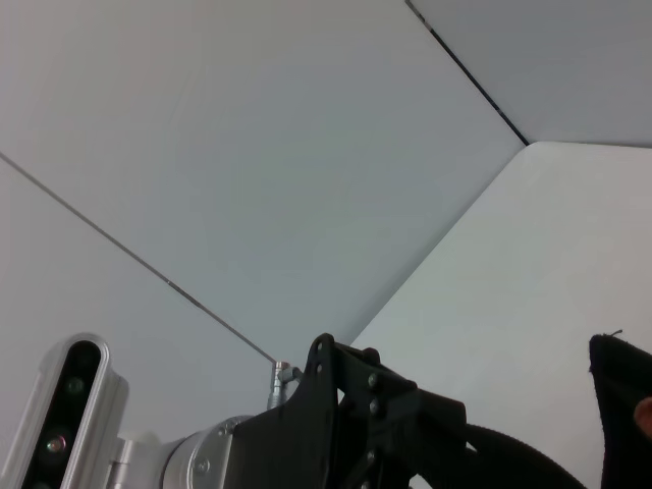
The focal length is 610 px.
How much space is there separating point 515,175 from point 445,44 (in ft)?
0.572

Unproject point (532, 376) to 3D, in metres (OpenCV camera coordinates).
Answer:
(0.163, 0.107, 0.508)

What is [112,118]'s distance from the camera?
609 mm

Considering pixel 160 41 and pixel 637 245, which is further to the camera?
pixel 160 41

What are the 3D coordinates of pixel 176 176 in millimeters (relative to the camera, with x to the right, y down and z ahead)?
(-162, -72, 642)

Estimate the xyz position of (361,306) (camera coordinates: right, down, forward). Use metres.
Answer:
(0.034, 0.074, 0.753)

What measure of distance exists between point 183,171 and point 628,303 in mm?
434

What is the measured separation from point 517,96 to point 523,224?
0.499ft

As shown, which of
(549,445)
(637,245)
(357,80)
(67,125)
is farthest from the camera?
(357,80)

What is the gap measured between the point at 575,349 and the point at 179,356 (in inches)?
16.19

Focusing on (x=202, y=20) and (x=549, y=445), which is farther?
(x=202, y=20)

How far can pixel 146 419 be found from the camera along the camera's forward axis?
0.687 m

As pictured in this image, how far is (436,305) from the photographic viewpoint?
0.673 metres

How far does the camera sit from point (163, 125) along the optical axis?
24.67 inches

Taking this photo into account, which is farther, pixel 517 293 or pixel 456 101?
pixel 456 101

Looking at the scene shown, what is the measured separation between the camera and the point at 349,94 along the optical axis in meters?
0.685

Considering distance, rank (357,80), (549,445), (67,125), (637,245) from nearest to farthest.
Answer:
(549,445), (637,245), (67,125), (357,80)

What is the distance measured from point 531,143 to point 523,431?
40.8cm

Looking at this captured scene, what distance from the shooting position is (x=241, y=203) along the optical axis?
673mm

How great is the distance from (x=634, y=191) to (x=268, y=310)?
39.8cm

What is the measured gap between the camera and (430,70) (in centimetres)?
71.0

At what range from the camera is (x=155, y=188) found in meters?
0.638

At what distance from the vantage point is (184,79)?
2.046ft
